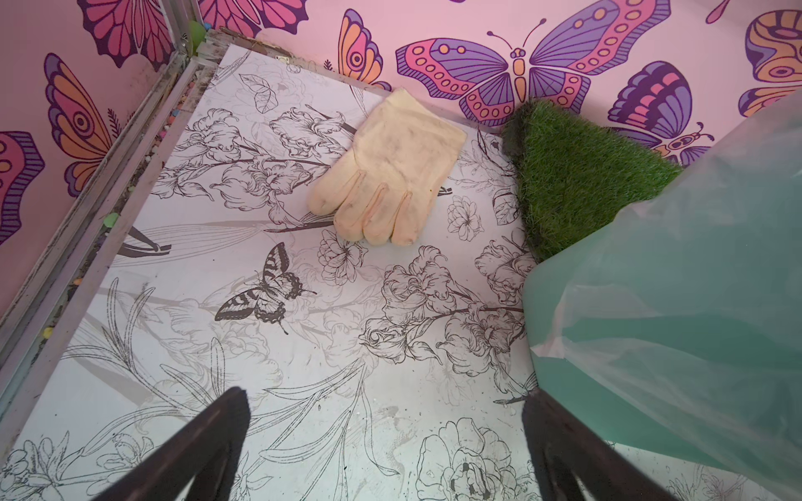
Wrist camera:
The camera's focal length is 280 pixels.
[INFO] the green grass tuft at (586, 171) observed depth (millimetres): 436
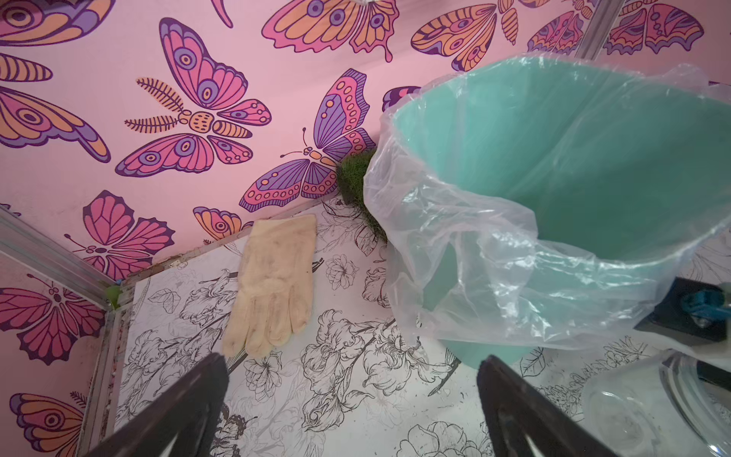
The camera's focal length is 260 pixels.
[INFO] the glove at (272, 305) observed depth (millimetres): 409
